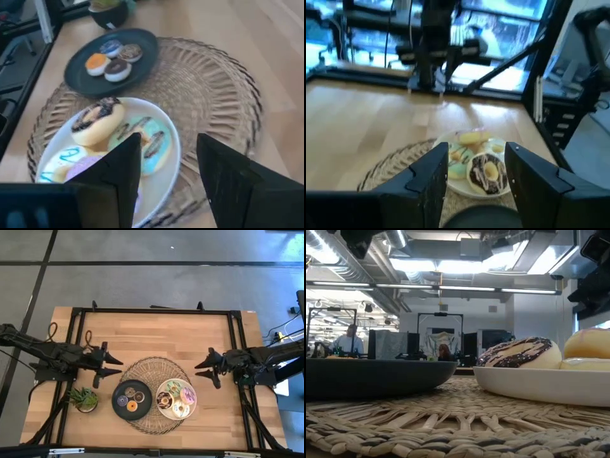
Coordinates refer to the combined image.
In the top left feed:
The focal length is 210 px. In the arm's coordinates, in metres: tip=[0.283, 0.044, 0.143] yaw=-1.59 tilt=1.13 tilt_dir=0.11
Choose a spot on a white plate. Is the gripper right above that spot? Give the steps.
White plate: pixel (167, 123)
Going straight down, the gripper lands at: (195, 225)
Gap right in the image ≈ -0.017 m
Gap up in the image ≈ 0.118 m
Image right, in the arm's axes = (cos(yaw), sin(yaw)) = (cos(-1.59), sin(-1.59)) = (-0.019, -1.000)
Image up, in the arm's axes = (-sin(yaw), cos(yaw)) = (1.000, -0.019)
Move = gap right · image right + gap up · image up = -0.017 · (-0.019, -1.000) + 0.118 · (1.000, -0.019) = (0.118, 0.015) m
Target = tip + move = (0.283, 0.044) + (0.118, 0.015) = (0.401, 0.059) m
Distance to move = √(0.118² + 0.015²) = 0.119 m
Lined up (within 0.02 m)? 0.119 ≥ 0.02, so no
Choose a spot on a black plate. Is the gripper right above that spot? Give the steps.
Black plate: pixel (146, 41)
Going straight down, the gripper lands at: (195, 225)
Gap right in the image ≈ -0.045 m
Gap up in the image ≈ 0.326 m
Image right, in the arm's axes = (cos(yaw), sin(yaw)) = (cos(-1.59), sin(-1.59)) = (-0.019, -1.000)
Image up, in the arm's axes = (-sin(yaw), cos(yaw)) = (1.000, -0.019)
Move = gap right · image right + gap up · image up = -0.045 · (-0.019, -1.000) + 0.326 · (1.000, -0.019) = (0.327, 0.039) m
Target = tip + move = (0.283, 0.044) + (0.327, 0.039) = (0.610, 0.083) m
Distance to move = √(0.327² + 0.039²) = 0.329 m
Lined up (within 0.02 m)? 0.329 ≥ 0.02, so no
